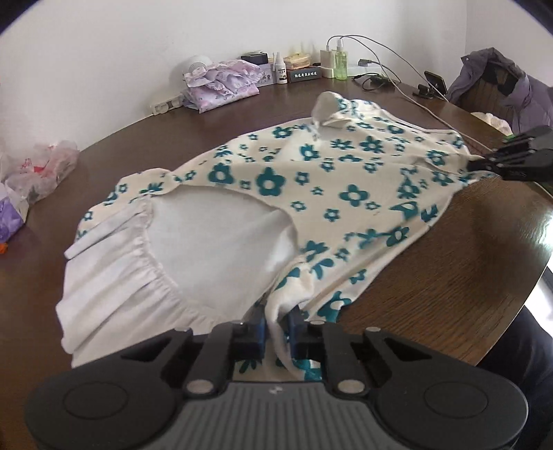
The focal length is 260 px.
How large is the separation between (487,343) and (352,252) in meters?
0.14

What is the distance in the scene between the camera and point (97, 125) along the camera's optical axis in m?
0.55

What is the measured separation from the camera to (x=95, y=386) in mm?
51

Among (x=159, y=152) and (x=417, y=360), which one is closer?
(x=417, y=360)

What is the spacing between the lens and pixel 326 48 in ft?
1.98

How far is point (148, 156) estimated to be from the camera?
1.332 ft

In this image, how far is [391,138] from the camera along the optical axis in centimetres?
31.2

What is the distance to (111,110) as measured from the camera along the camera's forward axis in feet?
1.78

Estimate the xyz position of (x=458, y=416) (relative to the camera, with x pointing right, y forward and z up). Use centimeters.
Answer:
(4.4, 4.0, -4.0)

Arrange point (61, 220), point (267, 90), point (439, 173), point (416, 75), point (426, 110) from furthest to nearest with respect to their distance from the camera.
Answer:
point (416, 75) > point (267, 90) > point (426, 110) > point (61, 220) > point (439, 173)

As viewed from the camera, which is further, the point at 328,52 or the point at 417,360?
the point at 328,52

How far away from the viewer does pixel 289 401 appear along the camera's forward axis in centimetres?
5.5

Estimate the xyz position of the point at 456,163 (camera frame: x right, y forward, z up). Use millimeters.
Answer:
(232, 261, 112)

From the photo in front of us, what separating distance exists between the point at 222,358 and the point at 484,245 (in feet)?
0.85

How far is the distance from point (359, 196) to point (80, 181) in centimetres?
52.8

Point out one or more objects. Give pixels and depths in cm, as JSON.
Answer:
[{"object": "table", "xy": [466, 277], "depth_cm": 17.9}, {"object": "floral dress", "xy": [310, 194], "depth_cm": 24.8}]

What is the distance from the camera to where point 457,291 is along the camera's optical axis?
0.568 ft

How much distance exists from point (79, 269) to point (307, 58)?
2.538 ft
